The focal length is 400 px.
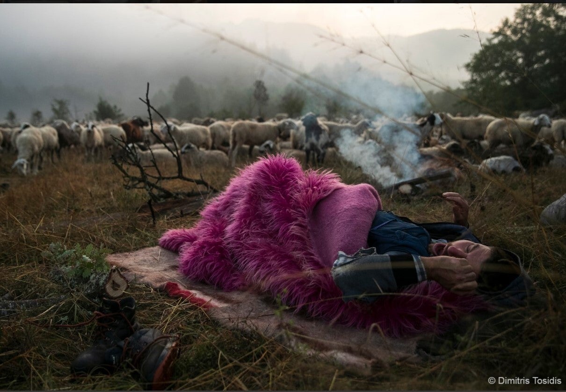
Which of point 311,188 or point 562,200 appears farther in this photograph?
point 562,200

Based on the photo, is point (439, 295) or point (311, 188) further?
point (311, 188)

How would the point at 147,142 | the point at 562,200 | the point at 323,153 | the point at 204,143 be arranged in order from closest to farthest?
1. the point at 562,200
2. the point at 147,142
3. the point at 323,153
4. the point at 204,143

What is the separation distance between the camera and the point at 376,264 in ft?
6.13

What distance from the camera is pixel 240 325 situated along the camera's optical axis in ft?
6.97

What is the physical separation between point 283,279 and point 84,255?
4.26ft

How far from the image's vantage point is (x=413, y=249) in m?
2.19

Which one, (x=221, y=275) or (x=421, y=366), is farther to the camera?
(x=221, y=275)

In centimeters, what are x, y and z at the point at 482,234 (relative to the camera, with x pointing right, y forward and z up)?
(146, 297, -28)

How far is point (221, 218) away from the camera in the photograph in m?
3.19

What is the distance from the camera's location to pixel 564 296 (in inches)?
79.7

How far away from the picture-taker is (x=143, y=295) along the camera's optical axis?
2586mm

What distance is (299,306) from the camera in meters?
2.19

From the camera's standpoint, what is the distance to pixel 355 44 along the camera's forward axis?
8.71 ft

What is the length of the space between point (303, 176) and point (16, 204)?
3696mm

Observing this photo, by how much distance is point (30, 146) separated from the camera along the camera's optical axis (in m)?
11.4

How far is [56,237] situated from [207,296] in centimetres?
173

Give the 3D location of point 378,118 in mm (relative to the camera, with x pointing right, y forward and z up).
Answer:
(3137, 13328, 2567)

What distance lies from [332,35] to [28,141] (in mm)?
11617

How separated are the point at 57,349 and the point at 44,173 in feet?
24.5

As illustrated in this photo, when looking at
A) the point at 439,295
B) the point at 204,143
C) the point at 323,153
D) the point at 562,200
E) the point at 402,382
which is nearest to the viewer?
the point at 402,382

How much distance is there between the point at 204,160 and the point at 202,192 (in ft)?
21.3

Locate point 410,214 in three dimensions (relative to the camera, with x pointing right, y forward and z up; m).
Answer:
(1.26, 3.98, -0.18)
